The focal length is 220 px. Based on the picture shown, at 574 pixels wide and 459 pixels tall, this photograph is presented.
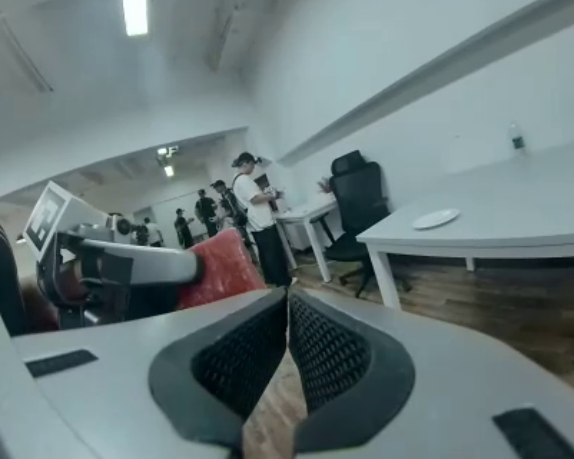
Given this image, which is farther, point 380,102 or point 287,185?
point 287,185

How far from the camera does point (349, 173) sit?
74.57 inches

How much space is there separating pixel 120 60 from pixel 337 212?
347.5 cm

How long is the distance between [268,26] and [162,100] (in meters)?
1.682

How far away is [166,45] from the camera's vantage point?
189.7cm

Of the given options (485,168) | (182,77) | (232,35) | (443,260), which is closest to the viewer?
(485,168)

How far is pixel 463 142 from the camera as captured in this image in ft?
3.601

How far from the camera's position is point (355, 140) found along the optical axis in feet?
6.079

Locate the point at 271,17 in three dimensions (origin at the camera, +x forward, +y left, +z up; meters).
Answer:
(1.736, 0.192, 2.379)

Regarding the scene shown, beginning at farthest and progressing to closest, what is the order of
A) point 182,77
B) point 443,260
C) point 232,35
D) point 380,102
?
point 182,77
point 232,35
point 443,260
point 380,102

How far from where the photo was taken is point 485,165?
1.029m

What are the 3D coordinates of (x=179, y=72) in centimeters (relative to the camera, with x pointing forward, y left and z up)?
(235.3, 155.1, 215.8)

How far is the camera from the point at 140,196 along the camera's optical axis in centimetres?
473.0

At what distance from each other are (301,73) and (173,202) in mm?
4336

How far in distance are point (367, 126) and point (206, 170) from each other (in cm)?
449.6

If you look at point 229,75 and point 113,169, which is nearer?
point 229,75

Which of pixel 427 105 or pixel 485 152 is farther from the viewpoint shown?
pixel 427 105

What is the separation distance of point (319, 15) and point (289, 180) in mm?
2142

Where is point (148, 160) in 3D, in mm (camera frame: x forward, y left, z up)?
(4646, 3472, 1591)

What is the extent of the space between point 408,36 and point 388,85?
1.173 ft

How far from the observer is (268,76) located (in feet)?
7.451

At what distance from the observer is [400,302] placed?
1.478 meters

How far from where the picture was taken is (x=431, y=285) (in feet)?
4.785
